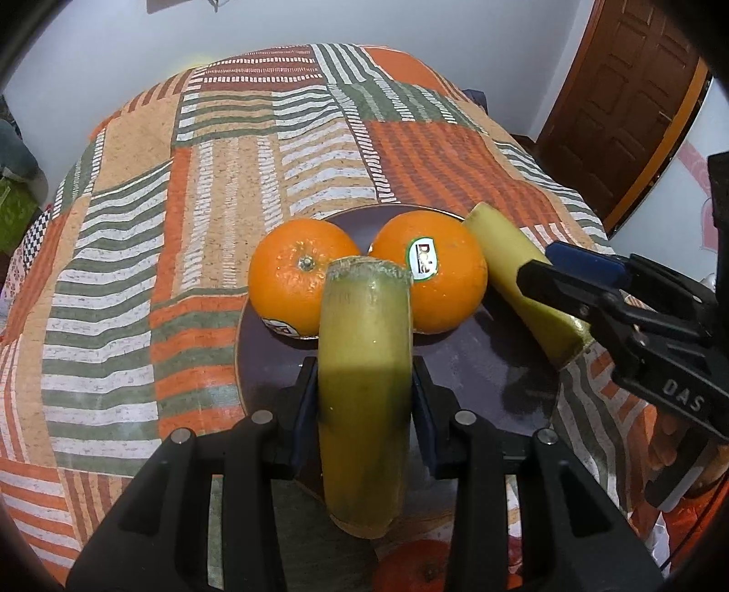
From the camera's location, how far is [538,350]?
0.500 feet

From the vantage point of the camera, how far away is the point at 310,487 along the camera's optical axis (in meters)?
0.107

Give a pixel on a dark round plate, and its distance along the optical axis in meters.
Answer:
(479, 364), 0.155 meters

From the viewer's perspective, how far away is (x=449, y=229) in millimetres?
133

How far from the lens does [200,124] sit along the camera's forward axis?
235mm

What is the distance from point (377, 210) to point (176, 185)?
19.9 cm

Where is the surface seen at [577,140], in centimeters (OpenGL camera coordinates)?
(143.7, 103.5, -127.1)

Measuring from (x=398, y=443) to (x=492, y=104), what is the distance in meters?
1.913

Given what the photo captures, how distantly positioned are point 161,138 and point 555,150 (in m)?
2.208

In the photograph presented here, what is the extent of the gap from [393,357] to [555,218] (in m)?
0.256

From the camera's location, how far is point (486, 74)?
1111mm

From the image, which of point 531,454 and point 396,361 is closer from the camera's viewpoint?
point 531,454

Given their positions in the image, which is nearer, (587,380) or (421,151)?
(587,380)

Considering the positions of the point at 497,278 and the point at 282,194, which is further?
the point at 282,194

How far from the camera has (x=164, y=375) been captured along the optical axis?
5.29 inches

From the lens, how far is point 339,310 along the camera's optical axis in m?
0.097

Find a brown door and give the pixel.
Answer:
[629, 114]

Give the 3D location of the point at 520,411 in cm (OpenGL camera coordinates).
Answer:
(9.0, -6.9, -13.5)

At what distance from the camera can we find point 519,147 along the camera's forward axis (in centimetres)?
37.0
